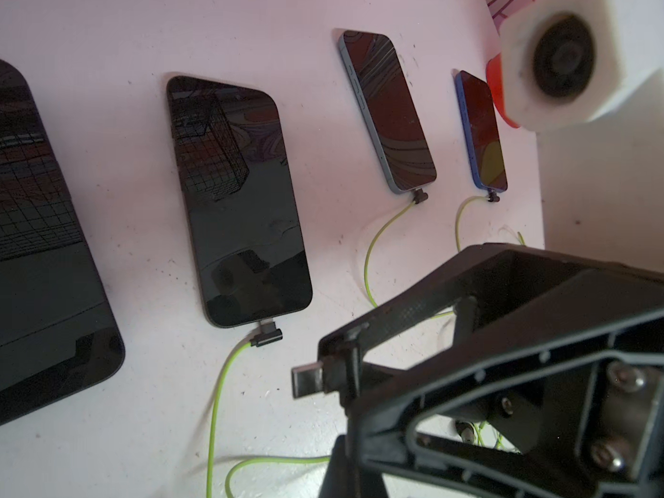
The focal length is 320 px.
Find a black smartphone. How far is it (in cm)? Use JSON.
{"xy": [475, 99], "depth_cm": 41.8}
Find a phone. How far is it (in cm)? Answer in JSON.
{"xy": [367, 50], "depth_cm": 30.6}
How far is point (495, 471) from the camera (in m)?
0.081
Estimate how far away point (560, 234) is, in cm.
12.7
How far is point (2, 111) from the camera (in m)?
0.147
